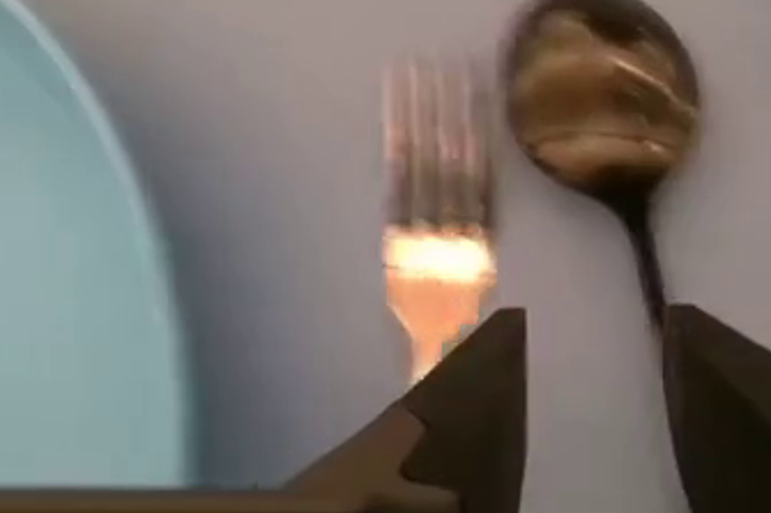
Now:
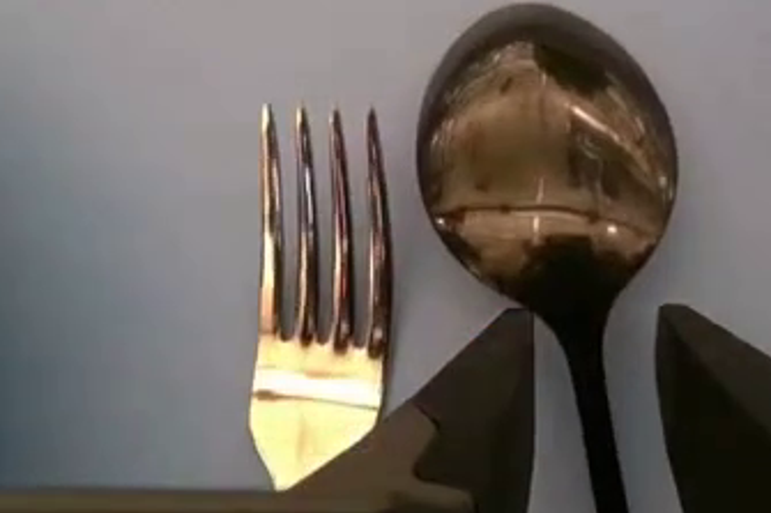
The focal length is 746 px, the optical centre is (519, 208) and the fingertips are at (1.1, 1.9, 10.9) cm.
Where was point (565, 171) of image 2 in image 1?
[614, 107]
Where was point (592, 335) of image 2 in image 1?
[641, 212]
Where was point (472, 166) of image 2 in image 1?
[543, 106]
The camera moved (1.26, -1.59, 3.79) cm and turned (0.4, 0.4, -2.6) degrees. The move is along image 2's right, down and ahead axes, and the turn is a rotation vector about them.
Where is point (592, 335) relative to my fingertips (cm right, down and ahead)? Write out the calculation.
Same point in image 1: (641, 212)
Lens distortion: small
With the camera's turn undone = (641, 212) rotated by (-0.4, -0.4, 2.6) degrees = (635, 223)
Disparity in y = 223 - 335 = -112 px
Pixels from centre = 223 - 208 = 15 px
Depth = (focal length * move down - pixels from centre * move ahead) / disparity = (746 * (-1.59) - 15 * 3.79) / (-112) = (-1186.14 - 56.85) / (-112) = -1242.99 / (-112) = 11.1 cm
Right of the camera = (x - centre x) * depth / focal length = (592 - 519) * 11.1 / 746 = 1.1 cm
Down from the camera = (y - centre y) * depth / focal length = (335 - 208) * 11.1 / 746 = 1.9 cm
From the fingertips = (right, down, depth) - fingertips = (1.1, 1.9, 11.1) - (1.1, 1.9, 10.9) = (0.0, 0.0, 0.2) cm
Between the fingers? yes
